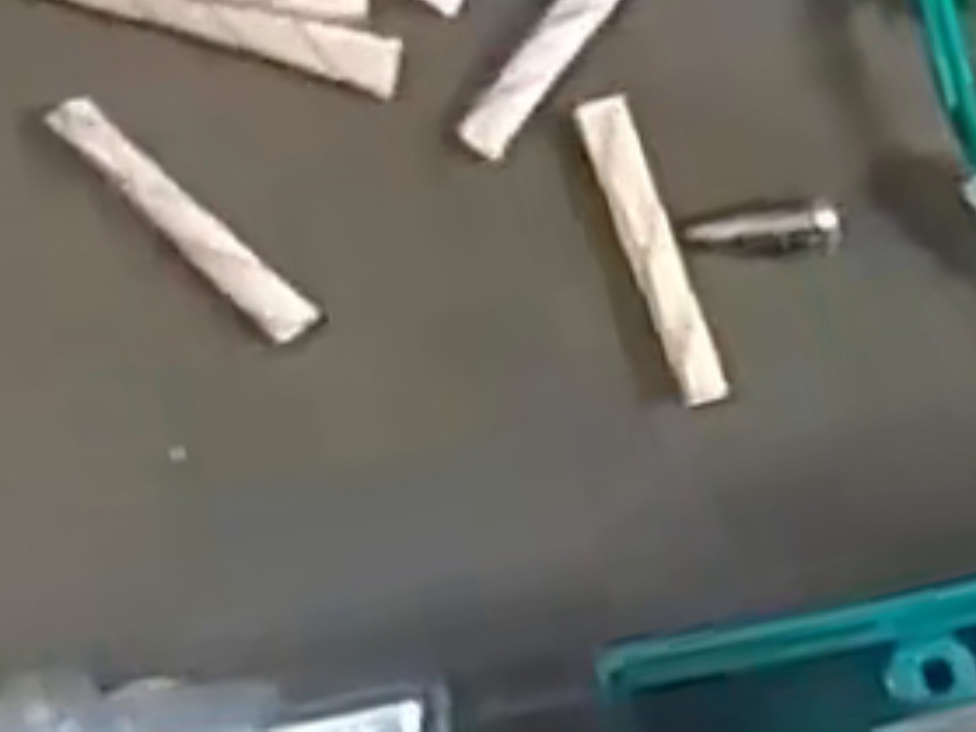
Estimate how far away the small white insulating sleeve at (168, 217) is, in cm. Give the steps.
Edge pixels: (59, 103), (305, 335)
Real span ≈ 3.2 cm
Apparent span = sqrt((305 - 59)^2 + (335 - 103)^2) = 338 px
Focal length ≈ 2380 px
Depth = focal length * real span / apparent span = 2380 * 3.2 / 338 = 22.5 cm
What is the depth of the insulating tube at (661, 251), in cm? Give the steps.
Edge pixels: (596, 100), (708, 405)
Real span ≈ 3.0 cm
Apparent span = sqrt((708 - 596)^2 + (405 - 100)^2) = 325 px
Depth = focal length * real span / apparent span = 2380 * 3.0 / 325 = 22.0 cm
